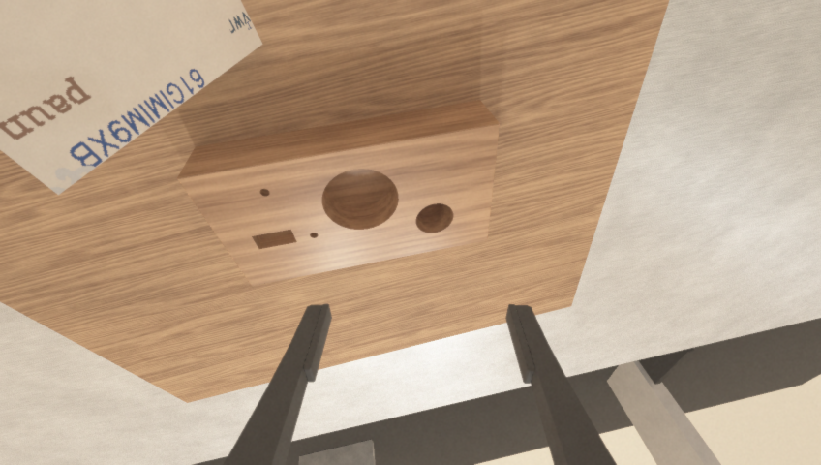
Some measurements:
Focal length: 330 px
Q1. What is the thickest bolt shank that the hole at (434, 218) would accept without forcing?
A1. 1.0 inches

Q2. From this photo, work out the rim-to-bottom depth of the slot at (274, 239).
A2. 0.4 inches

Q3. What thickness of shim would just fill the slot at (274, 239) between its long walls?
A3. 0.5 inches

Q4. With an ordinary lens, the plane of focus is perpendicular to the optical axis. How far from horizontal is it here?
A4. 44°

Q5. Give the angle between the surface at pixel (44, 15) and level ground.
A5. 66°

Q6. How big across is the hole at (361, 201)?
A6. 1.8 inches

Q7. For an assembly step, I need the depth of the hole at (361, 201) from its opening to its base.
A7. 1.0 inches

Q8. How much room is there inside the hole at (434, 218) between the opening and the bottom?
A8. 1.0 inches

